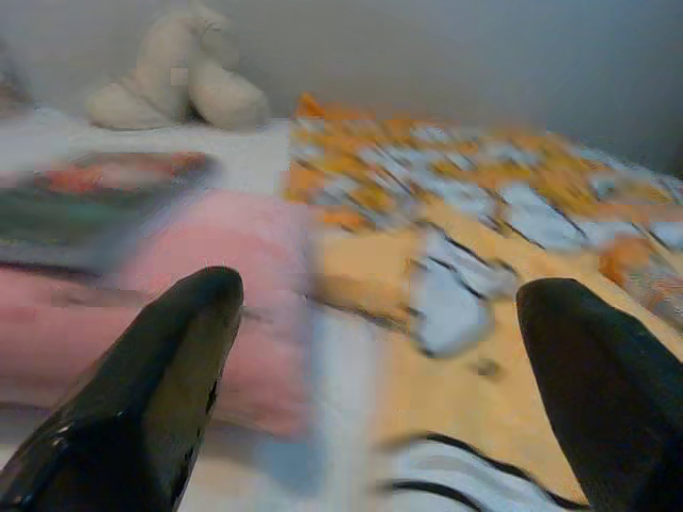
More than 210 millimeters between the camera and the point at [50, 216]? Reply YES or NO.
YES.
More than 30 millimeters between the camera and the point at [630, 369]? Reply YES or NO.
YES.
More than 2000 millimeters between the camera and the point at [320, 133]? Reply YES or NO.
NO.
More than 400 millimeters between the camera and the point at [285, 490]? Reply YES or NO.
NO.
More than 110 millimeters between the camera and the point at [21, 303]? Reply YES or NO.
YES.
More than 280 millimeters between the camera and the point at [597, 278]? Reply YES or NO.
YES.
